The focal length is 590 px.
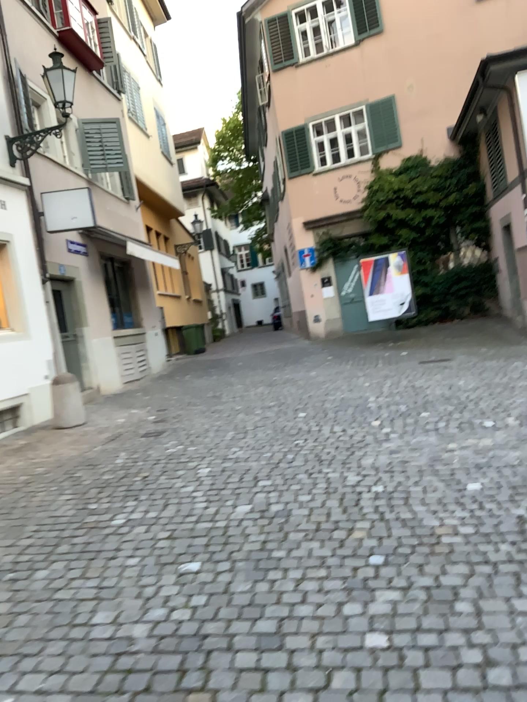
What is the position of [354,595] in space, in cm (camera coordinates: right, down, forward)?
(40, 109, 254)

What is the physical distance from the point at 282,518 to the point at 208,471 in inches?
46.2

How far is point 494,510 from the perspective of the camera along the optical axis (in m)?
3.31

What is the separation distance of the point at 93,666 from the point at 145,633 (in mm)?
244

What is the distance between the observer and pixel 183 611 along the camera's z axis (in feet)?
8.38

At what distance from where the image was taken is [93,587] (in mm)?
2863

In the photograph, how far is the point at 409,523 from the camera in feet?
10.6

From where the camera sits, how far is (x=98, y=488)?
172 inches

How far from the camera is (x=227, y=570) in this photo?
2.89 meters

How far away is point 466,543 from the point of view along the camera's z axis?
9.61 feet

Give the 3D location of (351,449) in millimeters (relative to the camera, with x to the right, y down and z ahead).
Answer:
(716, 856, 4707)

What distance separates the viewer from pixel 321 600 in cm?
252

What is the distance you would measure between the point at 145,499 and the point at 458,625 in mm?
2375

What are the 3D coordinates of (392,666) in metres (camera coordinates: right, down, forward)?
(0.46, 1.14, 2.06)

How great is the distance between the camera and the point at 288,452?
4793 millimetres

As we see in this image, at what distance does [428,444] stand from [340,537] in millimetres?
1829
